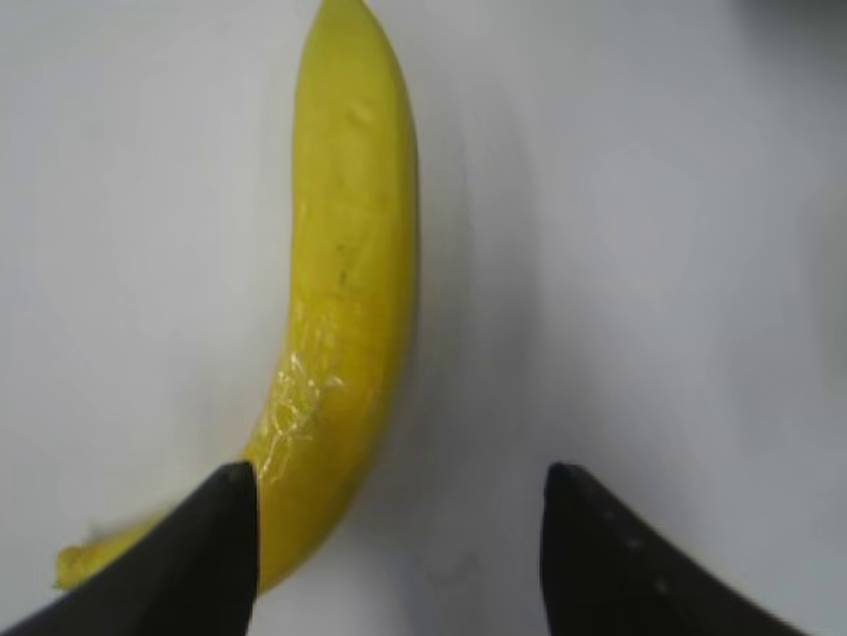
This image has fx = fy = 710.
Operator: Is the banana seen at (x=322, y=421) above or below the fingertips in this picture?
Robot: Above.
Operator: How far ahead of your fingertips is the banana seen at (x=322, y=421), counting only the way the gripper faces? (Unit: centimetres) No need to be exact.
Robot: ~7 centimetres.
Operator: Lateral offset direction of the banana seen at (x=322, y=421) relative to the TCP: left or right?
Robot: Left.
